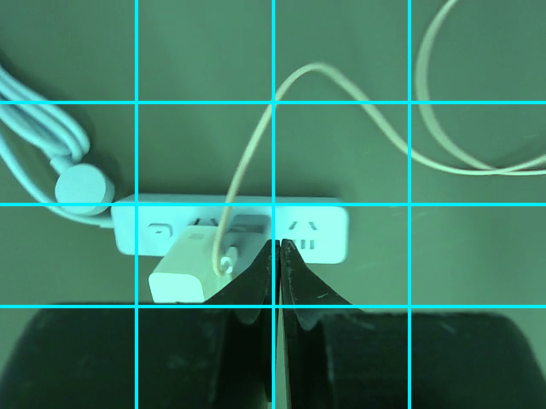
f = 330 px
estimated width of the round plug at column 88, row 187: 37 mm
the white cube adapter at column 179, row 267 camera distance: 192 mm
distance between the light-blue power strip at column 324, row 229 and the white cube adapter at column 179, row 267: 99 mm
